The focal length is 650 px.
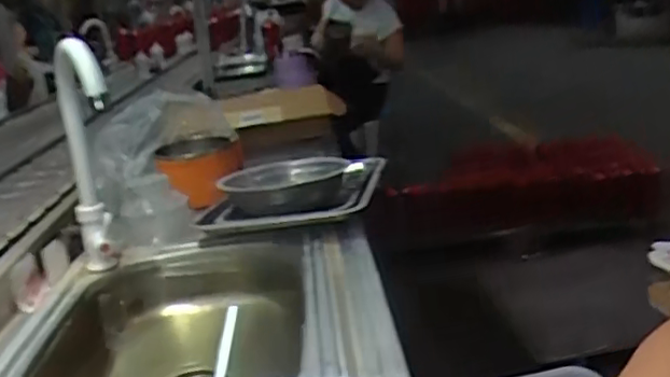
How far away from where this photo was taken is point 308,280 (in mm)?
807

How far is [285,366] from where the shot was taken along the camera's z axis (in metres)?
0.92

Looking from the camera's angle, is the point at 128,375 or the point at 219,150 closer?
the point at 128,375

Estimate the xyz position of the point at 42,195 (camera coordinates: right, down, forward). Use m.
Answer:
(-0.544, 0.013, 1.218)

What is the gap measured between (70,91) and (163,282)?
33.4 centimetres

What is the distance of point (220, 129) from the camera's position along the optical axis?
4.120 feet

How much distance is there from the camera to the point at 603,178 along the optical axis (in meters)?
2.65

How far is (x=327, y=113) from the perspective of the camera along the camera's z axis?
149.1 centimetres

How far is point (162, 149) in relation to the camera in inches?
44.61

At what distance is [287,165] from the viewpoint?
105.6 centimetres

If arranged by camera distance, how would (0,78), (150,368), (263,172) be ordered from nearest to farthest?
(150,368) → (263,172) → (0,78)

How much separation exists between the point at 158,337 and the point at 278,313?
157mm

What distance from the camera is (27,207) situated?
1167mm

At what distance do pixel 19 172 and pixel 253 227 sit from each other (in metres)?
0.69

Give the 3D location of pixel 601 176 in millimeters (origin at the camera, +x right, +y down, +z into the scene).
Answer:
(1083, -50, 2636)

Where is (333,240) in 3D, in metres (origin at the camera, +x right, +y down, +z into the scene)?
(-0.002, 0.069, 0.866)

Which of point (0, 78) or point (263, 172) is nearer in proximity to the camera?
point (263, 172)

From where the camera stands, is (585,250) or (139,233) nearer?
(139,233)

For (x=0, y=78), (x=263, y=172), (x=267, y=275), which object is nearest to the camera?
(x=267, y=275)

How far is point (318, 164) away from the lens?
1.05m

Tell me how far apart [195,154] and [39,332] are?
0.43 meters

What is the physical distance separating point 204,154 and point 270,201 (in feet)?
0.74

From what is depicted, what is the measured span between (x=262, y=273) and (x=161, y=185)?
8.03 inches
